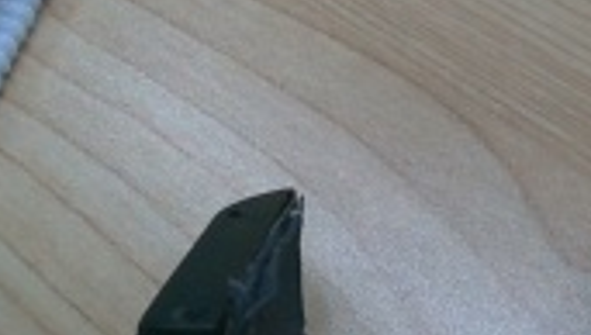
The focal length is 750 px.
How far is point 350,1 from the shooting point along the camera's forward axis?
0.140m

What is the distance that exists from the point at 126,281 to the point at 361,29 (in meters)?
0.059

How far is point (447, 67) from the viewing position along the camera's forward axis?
13.0 centimetres

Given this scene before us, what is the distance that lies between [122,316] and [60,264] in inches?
0.55

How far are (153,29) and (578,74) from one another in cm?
7.7

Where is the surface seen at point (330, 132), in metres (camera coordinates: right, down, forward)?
(0.006, -0.006, 0.128)

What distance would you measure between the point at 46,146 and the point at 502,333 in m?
0.082

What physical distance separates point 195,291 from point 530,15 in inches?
3.43

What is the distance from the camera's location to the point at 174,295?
0.242 ft

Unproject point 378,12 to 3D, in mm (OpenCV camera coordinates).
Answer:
(16, -28, 137)

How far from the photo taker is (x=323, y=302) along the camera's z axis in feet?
0.376

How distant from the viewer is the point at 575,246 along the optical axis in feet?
0.364

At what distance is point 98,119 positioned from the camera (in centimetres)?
13.7

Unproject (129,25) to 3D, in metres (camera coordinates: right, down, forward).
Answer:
(-0.029, -0.026, 0.145)

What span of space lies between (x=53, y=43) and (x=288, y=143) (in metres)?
0.049

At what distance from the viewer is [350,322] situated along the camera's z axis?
112 millimetres

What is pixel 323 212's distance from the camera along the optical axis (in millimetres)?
121

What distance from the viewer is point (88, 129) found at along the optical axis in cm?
13.6
